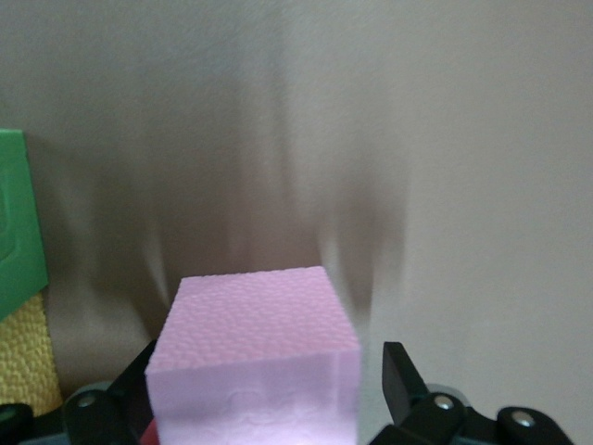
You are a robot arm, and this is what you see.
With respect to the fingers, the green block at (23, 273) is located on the left.
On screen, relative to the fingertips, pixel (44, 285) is higher.
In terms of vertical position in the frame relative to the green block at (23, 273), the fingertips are further down.
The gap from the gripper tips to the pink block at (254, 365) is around 0.071 m.
